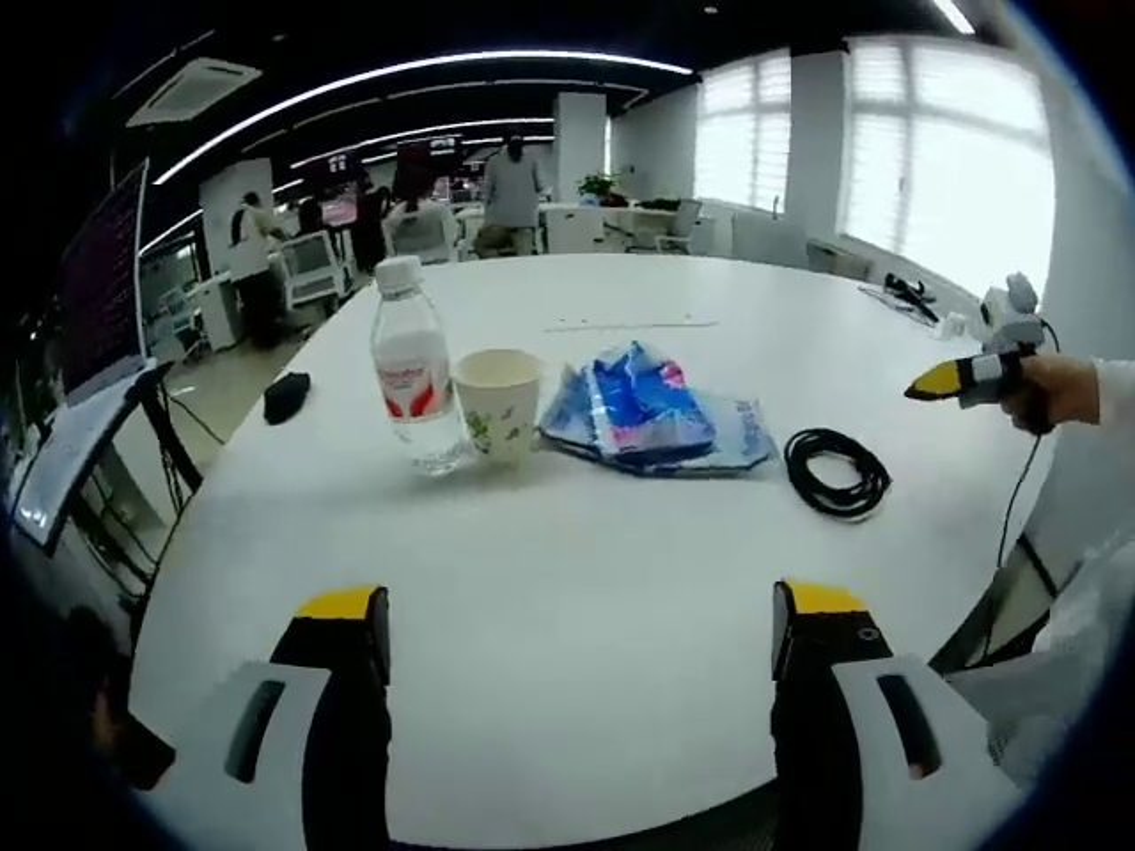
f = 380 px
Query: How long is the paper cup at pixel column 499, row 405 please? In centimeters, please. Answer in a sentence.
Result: The estimated length of the paper cup at pixel column 499, row 405 is 9.2 cm.
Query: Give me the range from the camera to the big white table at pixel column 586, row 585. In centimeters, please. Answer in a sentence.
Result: From where the picture was taken, the big white table at pixel column 586, row 585 is about 22.7 cm away.
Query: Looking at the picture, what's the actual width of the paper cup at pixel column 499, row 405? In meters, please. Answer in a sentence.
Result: The width across the paper cup at pixel column 499, row 405 works out to 0.059 m.
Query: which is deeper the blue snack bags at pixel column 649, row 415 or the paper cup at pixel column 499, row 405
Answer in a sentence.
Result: As for the blue snack bags at pixel column 649, row 415 and the paper cup at pixel column 499, row 405, the farther away is the blue snack bags.
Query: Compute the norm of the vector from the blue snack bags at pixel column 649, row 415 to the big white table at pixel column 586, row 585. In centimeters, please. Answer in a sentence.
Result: The segment joining the blue snack bags at pixel column 649, row 415 and the big white table at pixel column 586, row 585 has a length of 15.7 cm.
